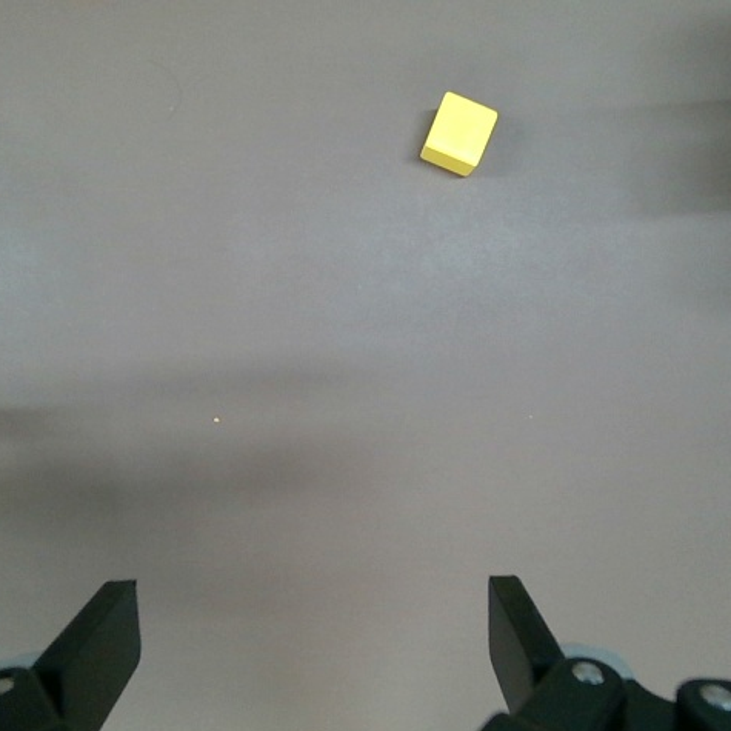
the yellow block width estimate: 4.8 cm.
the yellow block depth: 51.6 cm.
